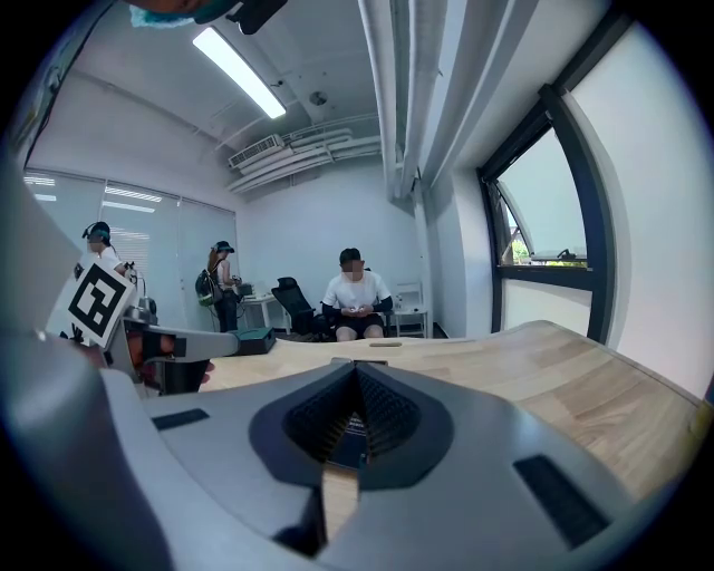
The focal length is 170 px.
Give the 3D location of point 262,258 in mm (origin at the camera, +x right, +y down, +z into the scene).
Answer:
(-1658, -440, 2759)

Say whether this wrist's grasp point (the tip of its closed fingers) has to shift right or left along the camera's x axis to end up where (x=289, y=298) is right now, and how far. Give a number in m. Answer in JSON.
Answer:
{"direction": "left", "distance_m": 0.854}

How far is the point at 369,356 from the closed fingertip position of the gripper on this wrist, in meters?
0.434

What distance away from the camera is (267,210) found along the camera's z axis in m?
2.678

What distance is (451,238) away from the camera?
4.785ft

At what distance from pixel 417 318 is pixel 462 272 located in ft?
3.851

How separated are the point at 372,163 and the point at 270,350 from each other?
2757mm

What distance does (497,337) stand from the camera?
0.464 meters

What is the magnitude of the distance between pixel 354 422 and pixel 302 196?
296.9 centimetres

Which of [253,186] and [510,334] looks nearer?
[510,334]

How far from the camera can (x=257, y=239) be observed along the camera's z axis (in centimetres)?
275.1

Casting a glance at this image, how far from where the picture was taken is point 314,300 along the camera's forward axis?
263.5 centimetres

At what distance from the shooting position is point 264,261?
275.5 cm

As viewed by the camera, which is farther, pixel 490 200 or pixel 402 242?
pixel 402 242

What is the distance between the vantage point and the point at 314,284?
2.610 m

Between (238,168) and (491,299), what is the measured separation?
14.157 ft

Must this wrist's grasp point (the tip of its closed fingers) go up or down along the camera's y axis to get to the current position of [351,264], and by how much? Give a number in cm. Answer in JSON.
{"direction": "up", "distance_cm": 19.1}

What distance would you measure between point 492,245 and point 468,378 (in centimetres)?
127.1

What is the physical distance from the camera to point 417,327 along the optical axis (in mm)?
2296

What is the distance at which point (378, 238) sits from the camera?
2370 mm

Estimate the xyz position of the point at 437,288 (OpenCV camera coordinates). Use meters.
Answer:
(1.036, 0.067, 2.032)

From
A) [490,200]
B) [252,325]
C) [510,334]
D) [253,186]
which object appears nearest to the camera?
[510,334]

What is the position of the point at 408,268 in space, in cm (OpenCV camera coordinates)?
(73.7, -20.8, 231.7)

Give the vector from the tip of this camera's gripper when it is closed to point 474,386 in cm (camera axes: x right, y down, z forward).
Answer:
(26.2, 17.0, 18.1)

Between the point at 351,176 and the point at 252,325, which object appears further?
the point at 252,325

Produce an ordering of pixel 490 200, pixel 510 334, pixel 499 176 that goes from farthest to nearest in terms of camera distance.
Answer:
pixel 490 200, pixel 499 176, pixel 510 334

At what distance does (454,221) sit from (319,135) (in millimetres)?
2143
